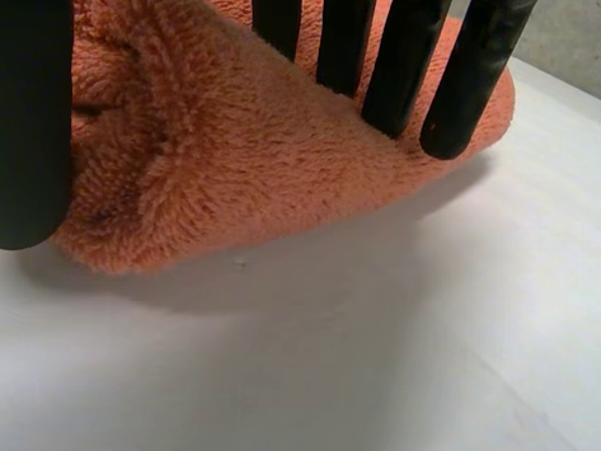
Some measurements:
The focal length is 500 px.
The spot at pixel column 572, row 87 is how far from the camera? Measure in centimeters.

58.2 centimeters

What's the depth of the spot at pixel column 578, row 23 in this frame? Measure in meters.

0.584 meters

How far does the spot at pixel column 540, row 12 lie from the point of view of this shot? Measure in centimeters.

60.9 centimeters

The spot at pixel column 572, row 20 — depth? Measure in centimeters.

58.9 centimeters

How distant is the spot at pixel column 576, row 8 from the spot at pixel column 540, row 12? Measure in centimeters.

3.9 centimeters

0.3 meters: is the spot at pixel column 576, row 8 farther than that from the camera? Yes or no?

yes

